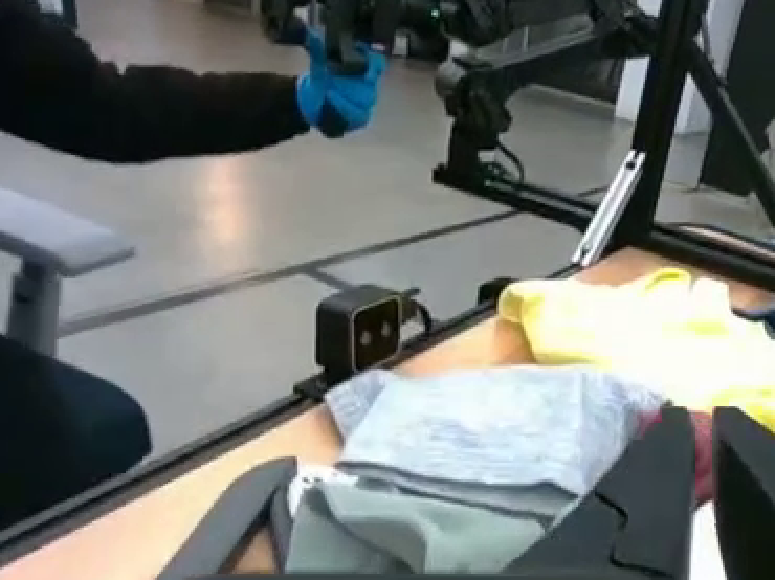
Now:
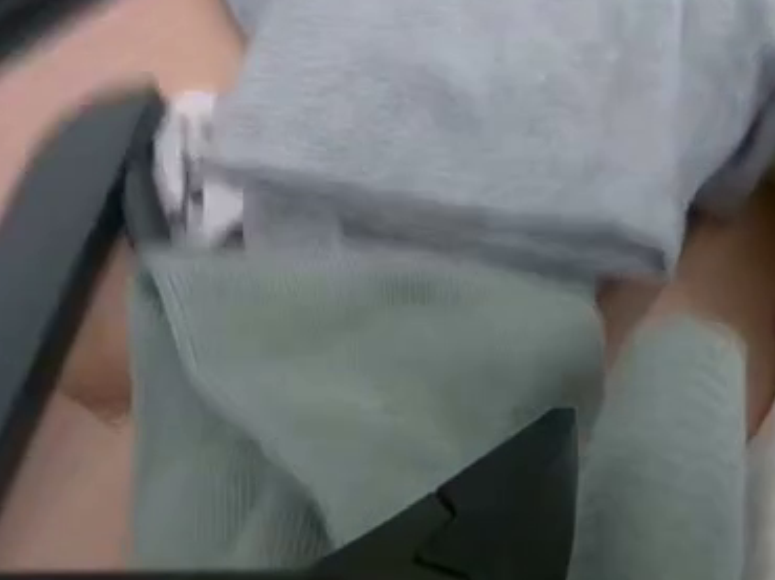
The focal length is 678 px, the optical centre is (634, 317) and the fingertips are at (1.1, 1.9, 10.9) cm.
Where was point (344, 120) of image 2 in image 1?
[408, 443]
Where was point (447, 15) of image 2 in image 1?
[462, 402]
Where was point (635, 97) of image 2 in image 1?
[559, 428]
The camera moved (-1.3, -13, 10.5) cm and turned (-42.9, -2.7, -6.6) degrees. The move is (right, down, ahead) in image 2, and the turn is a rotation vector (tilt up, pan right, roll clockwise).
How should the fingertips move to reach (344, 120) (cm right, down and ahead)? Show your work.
Match in image 1: (408, 443)
Lens distortion: small
With the camera's turn undone = (408, 443) rotated by (42.9, 2.7, 6.6) degrees = (426, -142)
Parallax in y = -142 - 120 = -262 px
Pixels from centre = -142 - 317 = -459 px
Depth = (focal length * move down - pixels from centre * move ahead) / parallax = (678 * (-13) - (-459) * 10.5) / (-262) = (-8814 - (-4819.5)) / (-262) = -3994.5 / (-262) = 15.2 cm
Right of the camera = (x - centre x) * depth / focal length = (344 - 634) * 15.2 / 678 = -6.5 cm
Down from the camera = (y - centre y) * depth / focal length = (120 - 317) * 15.2 / 678 = -4.4 cm
Offset = (right, down, depth) - fingertips = (-6.5, -4.4, 15.2) - (1.1, 1.9, 10.9) = (-7.6, -6.3, 4.3) cm
Between the fingers? no
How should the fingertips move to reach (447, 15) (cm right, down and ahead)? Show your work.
Match in image 1: (462, 402)
Lens distortion: small
With the camera's turn undone = (462, 402) rotated by (42.9, 2.7, 6.6) degrees = (486, -194)
Parallax in y = -194 - 15 = -209 px
Pixels from centre = -194 - 317 = -511 px
Depth = (focal length * move down - pixels from centre * move ahead) / parallax = (678 * (-13) - (-511) * 10.5) / (-209) = (-8814 - (-5365.5)) / (-209) = -3448.5 / (-209) = 16.5 cm
Right of the camera = (x - centre x) * depth / focal length = (447 - 634) * 16.5 / 678 = -4.6 cm
Down from the camera = (y - centre y) * depth / focal length = (15 - 317) * 16.5 / 678 = -7.3 cm
Offset = (right, down, depth) - fingertips = (-4.6, -7.3, 16.5) - (1.1, 1.9, 10.9) = (-5.7, -9.2, 5.6) cm
Between the fingers? no
